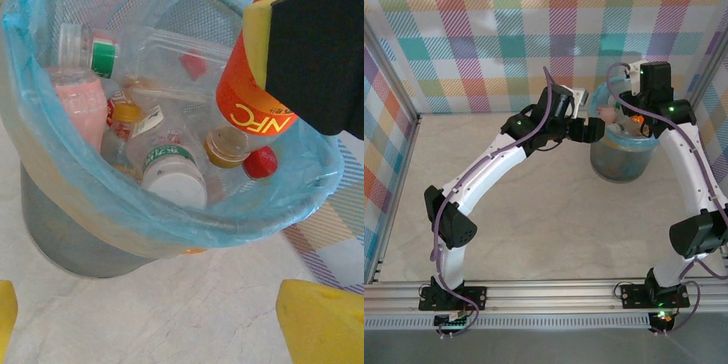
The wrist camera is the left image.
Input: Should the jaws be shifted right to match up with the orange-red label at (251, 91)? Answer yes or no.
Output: Yes
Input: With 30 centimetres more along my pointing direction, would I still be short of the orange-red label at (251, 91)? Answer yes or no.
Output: No
